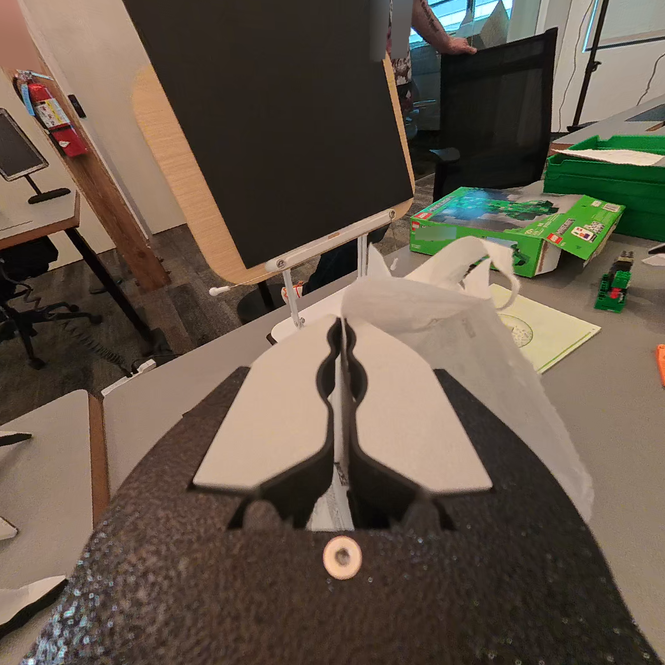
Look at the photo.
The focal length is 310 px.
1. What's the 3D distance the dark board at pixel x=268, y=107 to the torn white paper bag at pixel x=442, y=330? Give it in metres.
They're about 0.370 metres apart.
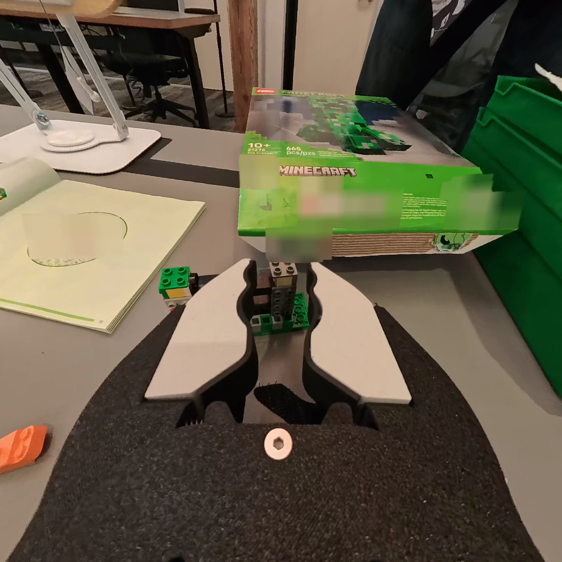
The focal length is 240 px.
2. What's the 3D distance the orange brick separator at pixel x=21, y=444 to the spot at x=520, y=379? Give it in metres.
They're about 0.313 metres apart.
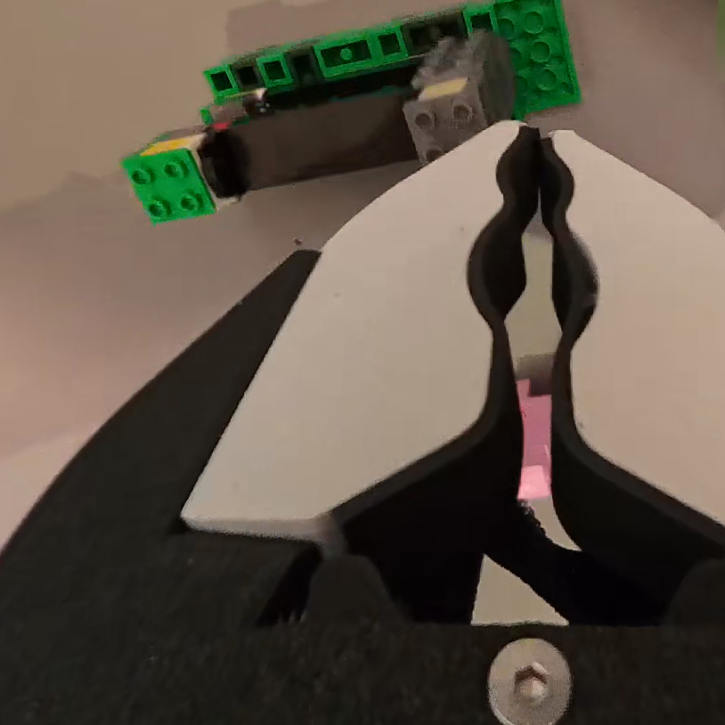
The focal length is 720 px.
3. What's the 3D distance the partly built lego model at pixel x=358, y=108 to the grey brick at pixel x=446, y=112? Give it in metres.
They're about 0.023 metres apart.
